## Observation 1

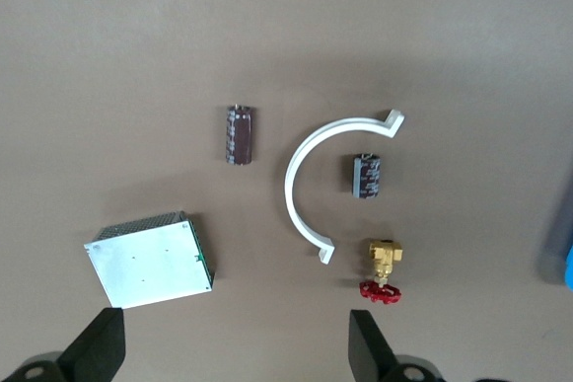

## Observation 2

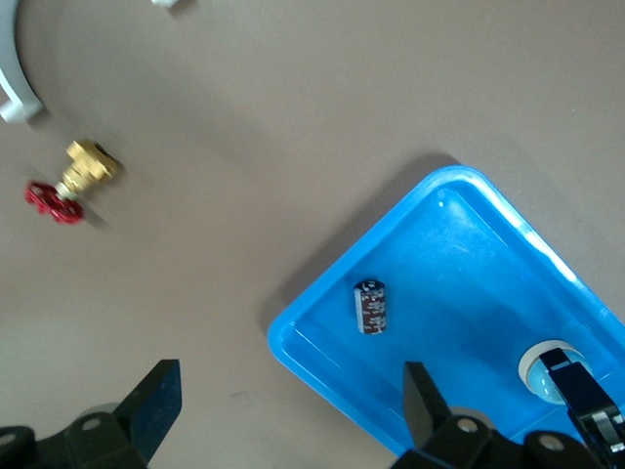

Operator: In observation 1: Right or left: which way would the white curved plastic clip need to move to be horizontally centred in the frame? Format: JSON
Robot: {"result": "left"}
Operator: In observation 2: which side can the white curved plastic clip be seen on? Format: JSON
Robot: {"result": "left"}
